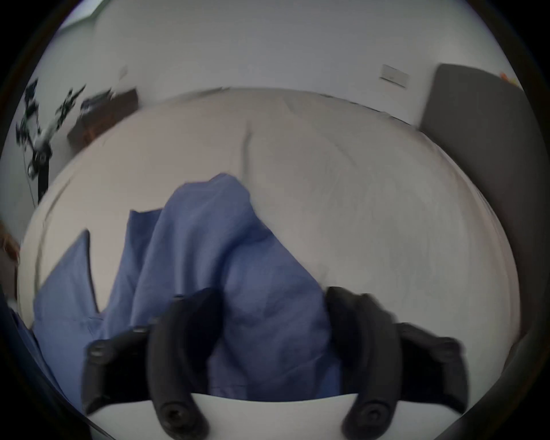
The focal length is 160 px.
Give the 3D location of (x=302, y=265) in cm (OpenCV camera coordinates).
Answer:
(2.1, 3.3, 11.7)

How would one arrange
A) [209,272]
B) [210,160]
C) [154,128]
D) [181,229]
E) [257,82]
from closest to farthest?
[209,272] → [181,229] → [210,160] → [154,128] → [257,82]

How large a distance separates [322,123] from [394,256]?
0.34 metres

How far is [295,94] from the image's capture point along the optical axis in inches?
26.34

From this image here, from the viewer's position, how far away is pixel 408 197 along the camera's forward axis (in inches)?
6.48

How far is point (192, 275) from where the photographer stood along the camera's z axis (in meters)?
0.11

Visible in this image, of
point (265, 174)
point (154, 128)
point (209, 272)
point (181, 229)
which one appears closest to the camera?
point (209, 272)

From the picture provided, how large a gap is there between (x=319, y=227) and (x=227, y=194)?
0.09m

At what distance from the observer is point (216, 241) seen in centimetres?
12.3

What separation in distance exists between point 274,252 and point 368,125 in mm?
449

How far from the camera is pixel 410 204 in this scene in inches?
6.15

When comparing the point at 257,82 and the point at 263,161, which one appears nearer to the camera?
the point at 263,161

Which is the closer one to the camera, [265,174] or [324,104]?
[265,174]

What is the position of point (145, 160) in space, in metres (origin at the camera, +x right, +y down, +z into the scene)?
(-0.277, -0.128, 0.259)

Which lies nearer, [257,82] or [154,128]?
[154,128]

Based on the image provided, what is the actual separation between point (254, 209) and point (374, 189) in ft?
0.47

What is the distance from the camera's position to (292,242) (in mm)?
130

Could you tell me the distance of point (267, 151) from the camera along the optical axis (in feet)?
0.75

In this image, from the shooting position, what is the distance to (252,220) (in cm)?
13.6

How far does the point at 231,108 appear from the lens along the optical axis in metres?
0.46

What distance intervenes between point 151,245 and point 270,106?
50.7 centimetres

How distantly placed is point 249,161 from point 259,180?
0.05 m

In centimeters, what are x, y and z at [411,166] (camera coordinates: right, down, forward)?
(24.7, -9.8, 21.6)
